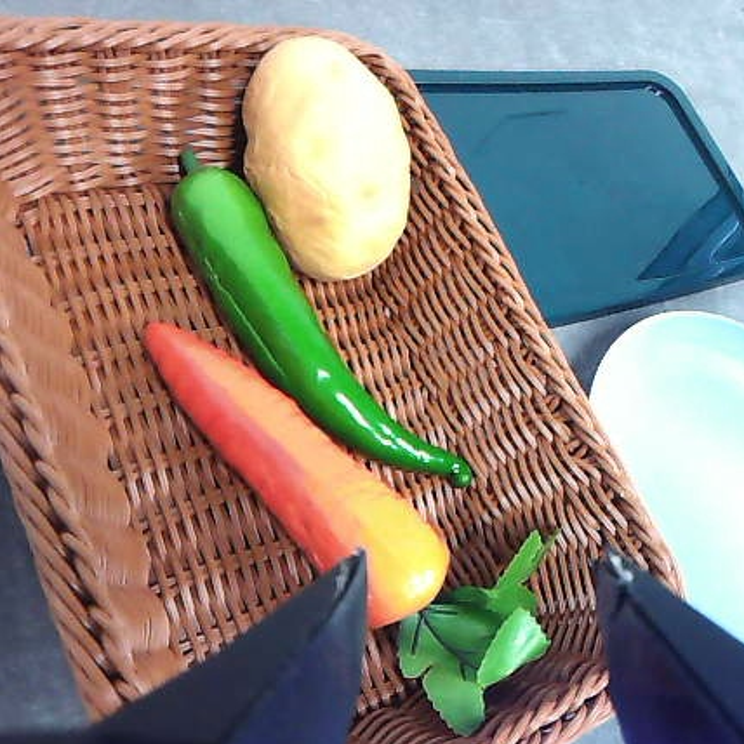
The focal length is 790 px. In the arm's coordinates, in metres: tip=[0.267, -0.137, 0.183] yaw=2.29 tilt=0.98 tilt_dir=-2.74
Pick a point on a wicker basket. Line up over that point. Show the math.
Wicker basket: pixel (39, 348)
Where the gripper would land: (270, 742)
Gap right in the image: about -0.095 m
Gap up in the image: about 0.101 m
Image right, in the arm's axes = (cos(yaw), sin(yaw)) = (cos(2.29), sin(2.29)) = (-0.659, 0.752)
Image up, in the arm's axes = (-sin(yaw), cos(yaw)) = (-0.752, -0.659)
Move = gap right * image right + gap up * image up = -0.095 * (-0.659, 0.752) + 0.101 * (-0.752, -0.659) = (-0.013, -0.138) m
Target = tip + move = (0.267, -0.137) + (-0.013, -0.138) = (0.254, -0.275) m
Distance to move = sqrt((-0.013)^2 + (-0.138)^2) = 0.139 m
Lined up before the move (within 0.02 m)? 0.139 >= 0.02, so no
